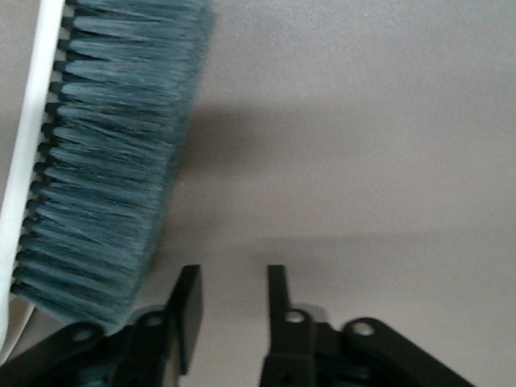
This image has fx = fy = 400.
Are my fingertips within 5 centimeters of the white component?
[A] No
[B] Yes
A
